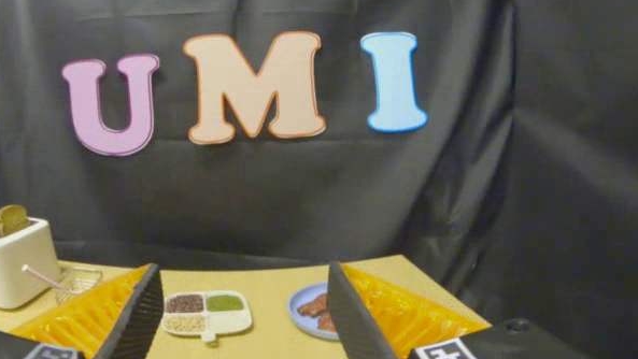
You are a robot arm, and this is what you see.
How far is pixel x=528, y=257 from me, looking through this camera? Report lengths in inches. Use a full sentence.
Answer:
The depth of pixel x=528, y=257 is 33.4 inches.
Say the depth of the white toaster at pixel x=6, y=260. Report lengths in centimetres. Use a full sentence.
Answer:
Measured from the camera, the white toaster at pixel x=6, y=260 is 41.3 centimetres away.
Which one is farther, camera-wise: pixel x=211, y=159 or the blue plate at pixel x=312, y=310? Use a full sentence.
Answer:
Comparing how far pixel x=211, y=159 and the blue plate at pixel x=312, y=310 are from the camera, the farther is pixel x=211, y=159.
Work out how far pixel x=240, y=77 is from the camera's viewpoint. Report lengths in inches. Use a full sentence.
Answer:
Pixel x=240, y=77 sits 33.1 inches from the camera.
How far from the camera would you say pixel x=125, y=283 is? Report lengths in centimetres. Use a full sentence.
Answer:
Pixel x=125, y=283 is at a depth of 12.1 centimetres.
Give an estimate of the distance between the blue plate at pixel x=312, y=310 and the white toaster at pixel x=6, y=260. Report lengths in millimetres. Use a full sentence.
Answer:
The distance separating the blue plate at pixel x=312, y=310 and the white toaster at pixel x=6, y=260 is roughly 544 millimetres.
